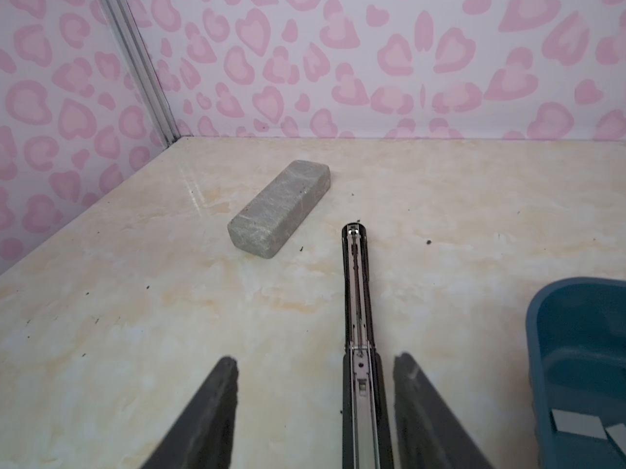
Which of the two, the grey speckled block at x=280, y=209 or the dark blue plastic tray at x=555, y=298, is closer to the gripper's fingertips right now?
=> dark blue plastic tray
Answer right or left: which side of the black stapler is the gripper on in the image?
=> left
Ignoring left and right, is the grey speckled block at x=280, y=209 up or down from the black stapler in the picture?
=> up
moving the gripper 11 centimetres forward: do the fingertips end up short of the black stapler? Write 1 for yes and 0 for no.
=> 1
